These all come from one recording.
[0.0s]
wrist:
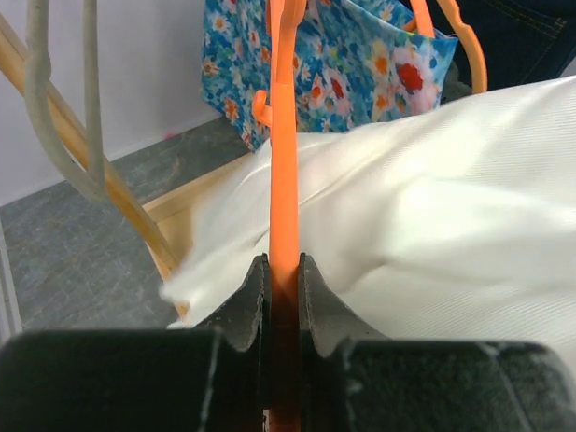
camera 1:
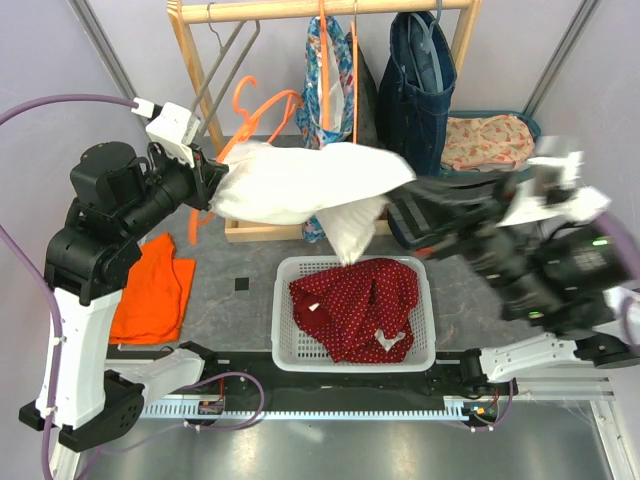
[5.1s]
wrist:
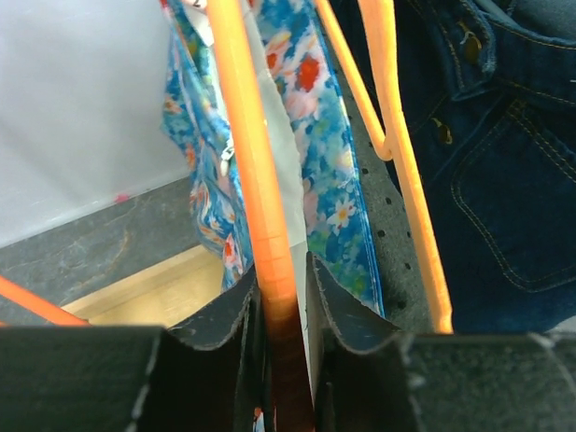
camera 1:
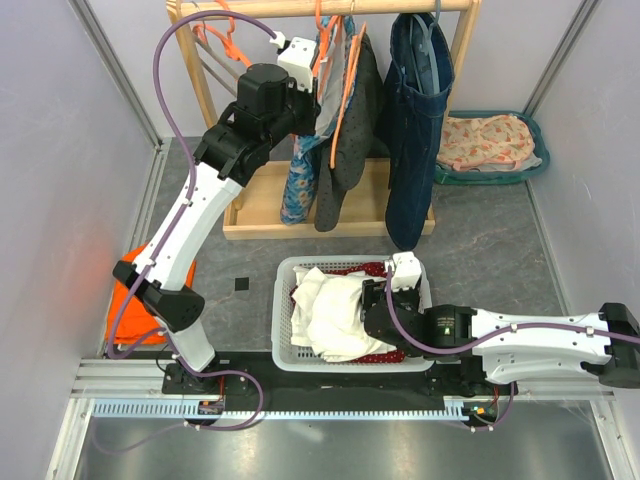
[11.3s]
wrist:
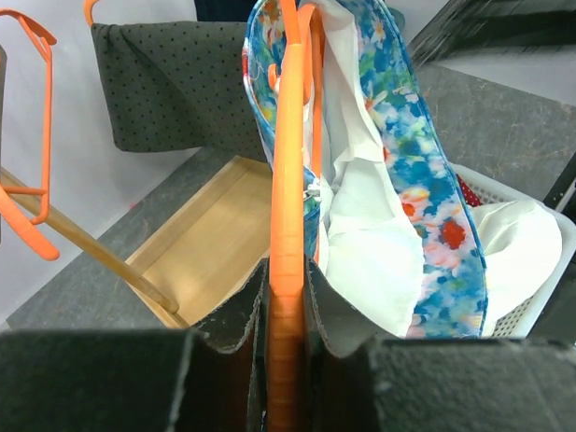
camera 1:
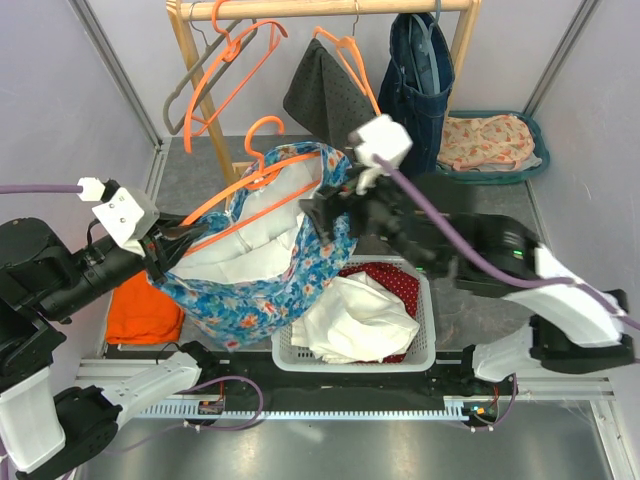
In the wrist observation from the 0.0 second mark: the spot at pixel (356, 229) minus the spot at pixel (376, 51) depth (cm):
-11
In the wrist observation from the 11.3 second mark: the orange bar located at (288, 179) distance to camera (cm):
13
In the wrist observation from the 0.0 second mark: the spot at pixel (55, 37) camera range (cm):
54
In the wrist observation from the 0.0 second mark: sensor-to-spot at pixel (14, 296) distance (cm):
61
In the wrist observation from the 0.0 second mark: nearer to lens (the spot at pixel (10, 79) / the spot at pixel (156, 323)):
spot at pixel (10, 79)
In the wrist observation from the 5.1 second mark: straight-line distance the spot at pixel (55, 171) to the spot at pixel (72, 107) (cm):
12
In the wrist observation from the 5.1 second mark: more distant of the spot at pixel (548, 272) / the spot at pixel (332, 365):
spot at pixel (548, 272)
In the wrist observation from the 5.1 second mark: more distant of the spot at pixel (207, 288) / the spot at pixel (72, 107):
spot at pixel (207, 288)
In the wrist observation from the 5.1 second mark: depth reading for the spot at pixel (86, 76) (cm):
43
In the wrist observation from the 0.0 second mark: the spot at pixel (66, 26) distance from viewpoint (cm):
53
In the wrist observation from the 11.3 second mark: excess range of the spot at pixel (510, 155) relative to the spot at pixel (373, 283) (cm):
49
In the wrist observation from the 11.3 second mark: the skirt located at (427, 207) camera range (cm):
25
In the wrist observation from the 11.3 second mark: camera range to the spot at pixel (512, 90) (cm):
82
